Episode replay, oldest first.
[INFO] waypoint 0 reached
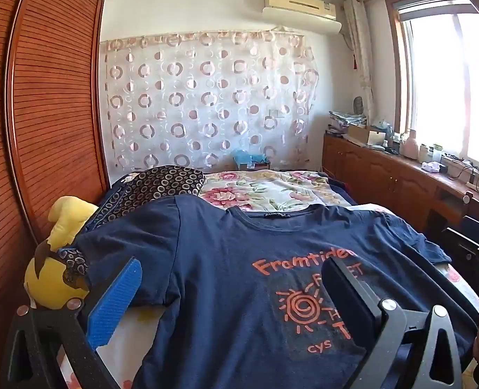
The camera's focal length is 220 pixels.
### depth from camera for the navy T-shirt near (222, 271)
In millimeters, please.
314

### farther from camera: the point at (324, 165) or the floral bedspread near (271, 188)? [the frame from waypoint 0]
point at (324, 165)

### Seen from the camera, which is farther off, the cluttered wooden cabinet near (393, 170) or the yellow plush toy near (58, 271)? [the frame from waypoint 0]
cluttered wooden cabinet

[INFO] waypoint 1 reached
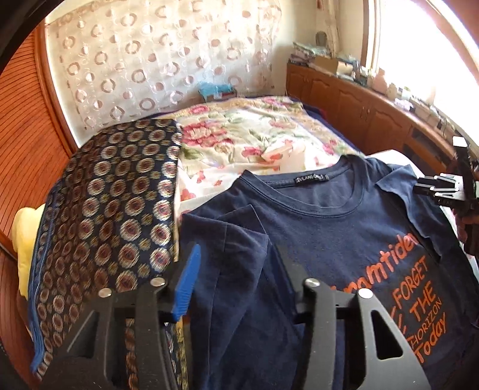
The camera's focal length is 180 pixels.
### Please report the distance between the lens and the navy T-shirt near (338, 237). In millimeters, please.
185

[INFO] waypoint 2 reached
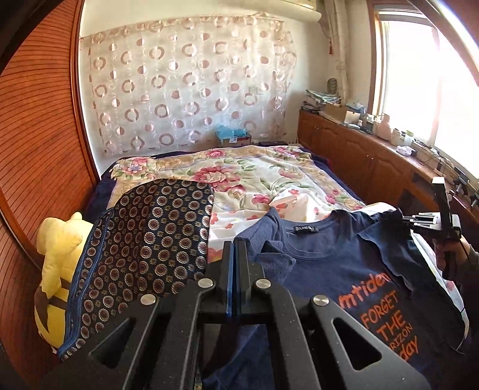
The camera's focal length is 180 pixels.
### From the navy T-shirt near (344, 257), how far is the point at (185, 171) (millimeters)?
946

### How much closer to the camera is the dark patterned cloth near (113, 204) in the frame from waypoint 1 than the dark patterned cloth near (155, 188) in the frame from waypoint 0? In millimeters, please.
273

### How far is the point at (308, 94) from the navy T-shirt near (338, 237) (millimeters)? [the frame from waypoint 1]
1857

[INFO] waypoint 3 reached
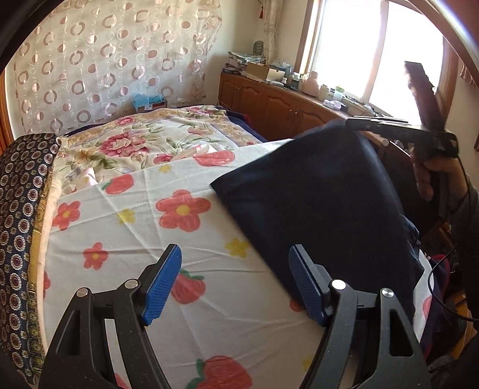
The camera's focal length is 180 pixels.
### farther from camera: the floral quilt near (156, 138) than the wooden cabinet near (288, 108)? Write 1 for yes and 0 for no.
0

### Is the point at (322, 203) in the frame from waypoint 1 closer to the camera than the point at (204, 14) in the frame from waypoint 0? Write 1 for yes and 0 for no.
1

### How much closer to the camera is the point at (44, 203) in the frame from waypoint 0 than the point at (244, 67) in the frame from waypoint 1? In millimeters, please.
900

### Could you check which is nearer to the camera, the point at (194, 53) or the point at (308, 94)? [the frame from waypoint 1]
point at (194, 53)

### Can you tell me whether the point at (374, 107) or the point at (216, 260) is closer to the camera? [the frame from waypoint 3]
point at (216, 260)

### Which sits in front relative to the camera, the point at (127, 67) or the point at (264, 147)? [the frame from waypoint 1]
point at (264, 147)

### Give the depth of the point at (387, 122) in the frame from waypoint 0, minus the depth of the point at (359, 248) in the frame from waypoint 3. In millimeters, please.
1467

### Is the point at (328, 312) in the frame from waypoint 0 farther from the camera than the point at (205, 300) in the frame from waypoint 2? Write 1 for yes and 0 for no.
1

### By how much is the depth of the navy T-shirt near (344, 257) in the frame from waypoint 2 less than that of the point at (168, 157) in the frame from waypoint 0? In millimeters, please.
1771

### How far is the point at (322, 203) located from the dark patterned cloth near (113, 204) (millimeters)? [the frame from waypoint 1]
227

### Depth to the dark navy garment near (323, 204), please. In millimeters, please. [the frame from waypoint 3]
188

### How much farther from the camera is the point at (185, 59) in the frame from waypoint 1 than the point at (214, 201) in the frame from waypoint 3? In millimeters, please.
1045

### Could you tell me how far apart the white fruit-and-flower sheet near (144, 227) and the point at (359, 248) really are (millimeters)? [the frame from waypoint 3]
232

